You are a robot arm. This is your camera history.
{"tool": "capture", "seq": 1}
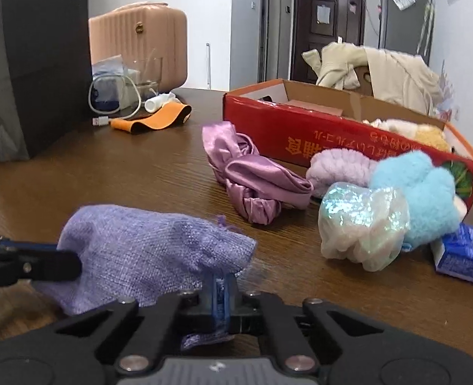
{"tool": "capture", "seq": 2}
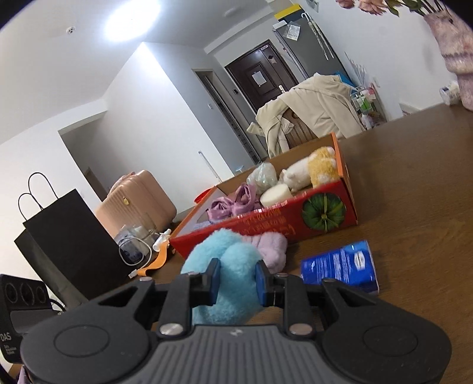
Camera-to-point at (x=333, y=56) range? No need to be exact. It's about 2042mm away.
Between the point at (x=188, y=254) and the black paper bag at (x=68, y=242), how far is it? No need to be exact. roughly 365mm
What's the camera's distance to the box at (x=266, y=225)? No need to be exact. 296mm.
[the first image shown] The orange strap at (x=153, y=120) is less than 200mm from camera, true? no
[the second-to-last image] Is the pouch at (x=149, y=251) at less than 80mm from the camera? no
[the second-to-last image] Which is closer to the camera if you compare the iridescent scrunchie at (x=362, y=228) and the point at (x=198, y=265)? It looks like the point at (x=198, y=265) is nearer.
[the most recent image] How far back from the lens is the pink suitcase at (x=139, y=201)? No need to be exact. Estimated at 684mm.
